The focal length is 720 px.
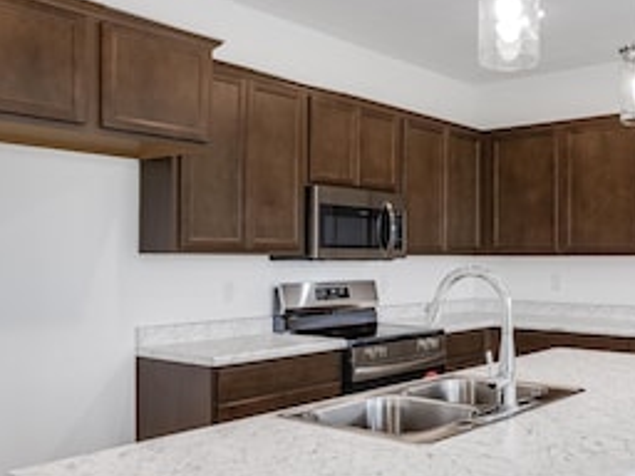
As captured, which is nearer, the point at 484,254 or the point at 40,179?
the point at 40,179

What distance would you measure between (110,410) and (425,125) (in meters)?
2.45

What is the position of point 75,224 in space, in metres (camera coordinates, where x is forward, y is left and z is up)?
(3.55, 1.02, 0.06)

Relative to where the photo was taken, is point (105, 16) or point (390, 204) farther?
point (390, 204)

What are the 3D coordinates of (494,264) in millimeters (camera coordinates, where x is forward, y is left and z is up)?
(5379, -1375, -201)

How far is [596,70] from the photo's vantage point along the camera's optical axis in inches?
190

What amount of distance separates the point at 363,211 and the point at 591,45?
1856 millimetres

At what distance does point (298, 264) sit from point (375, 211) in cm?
54

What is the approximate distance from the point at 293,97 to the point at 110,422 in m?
1.82

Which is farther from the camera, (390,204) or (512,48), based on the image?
(390,204)

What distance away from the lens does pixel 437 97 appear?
5297mm

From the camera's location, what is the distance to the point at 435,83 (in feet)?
17.3

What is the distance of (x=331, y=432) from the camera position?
5.82 feet

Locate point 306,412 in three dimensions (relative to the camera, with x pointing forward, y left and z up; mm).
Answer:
(2017, 15, -479)

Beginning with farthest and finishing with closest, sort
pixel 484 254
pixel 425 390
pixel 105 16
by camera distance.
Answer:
pixel 484 254 → pixel 105 16 → pixel 425 390

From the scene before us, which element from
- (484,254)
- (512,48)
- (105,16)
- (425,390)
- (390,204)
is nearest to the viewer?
(512,48)

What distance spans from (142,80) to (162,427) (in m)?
1.54

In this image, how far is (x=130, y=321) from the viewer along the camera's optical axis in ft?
12.2

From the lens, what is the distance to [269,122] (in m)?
3.83

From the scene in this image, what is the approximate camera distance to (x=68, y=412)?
3.51 metres

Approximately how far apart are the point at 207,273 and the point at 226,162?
0.64 m

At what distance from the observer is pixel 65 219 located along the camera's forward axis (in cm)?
352

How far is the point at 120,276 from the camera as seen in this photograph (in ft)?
12.0
